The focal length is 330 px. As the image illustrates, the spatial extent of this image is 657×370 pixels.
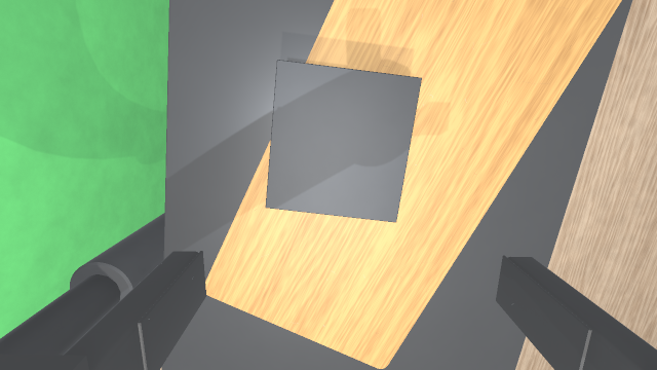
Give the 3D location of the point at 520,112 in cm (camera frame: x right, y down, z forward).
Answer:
(25.0, -9.4, 42.2)

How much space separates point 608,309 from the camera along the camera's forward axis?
149.6 cm

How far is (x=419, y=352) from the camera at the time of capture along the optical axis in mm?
506

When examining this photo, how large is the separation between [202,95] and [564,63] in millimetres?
458

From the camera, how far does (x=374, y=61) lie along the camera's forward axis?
0.41 meters

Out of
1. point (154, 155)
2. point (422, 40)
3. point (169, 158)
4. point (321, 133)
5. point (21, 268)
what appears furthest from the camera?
point (154, 155)

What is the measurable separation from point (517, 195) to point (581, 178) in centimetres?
120.3

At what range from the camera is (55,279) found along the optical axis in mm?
646

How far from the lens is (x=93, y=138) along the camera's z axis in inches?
27.59

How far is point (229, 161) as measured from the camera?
1.433 feet

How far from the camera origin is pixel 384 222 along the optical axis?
456 millimetres

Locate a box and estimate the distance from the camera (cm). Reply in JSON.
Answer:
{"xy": [340, 140], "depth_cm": 35.7}

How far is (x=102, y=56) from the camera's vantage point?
693mm

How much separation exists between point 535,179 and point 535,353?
153.9cm

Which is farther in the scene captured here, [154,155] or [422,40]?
[154,155]

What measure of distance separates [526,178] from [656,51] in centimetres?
136.0

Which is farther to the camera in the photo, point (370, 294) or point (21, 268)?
point (21, 268)

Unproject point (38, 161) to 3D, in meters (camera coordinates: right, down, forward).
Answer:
(-0.509, -0.041, 0.571)
